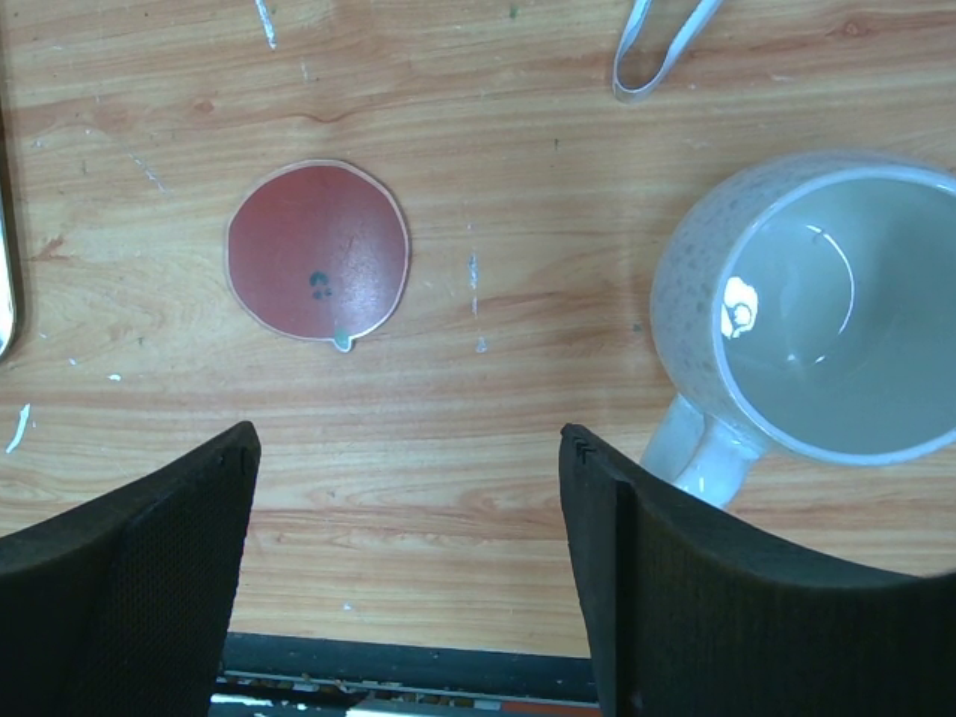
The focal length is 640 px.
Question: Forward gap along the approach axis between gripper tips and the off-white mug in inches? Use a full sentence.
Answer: The along-axis distance from the fingertips to the off-white mug works out to 3.6 inches.

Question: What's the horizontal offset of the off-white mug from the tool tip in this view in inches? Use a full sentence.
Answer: The side offset from the fingertips to the off-white mug works out to 6.3 inches right.

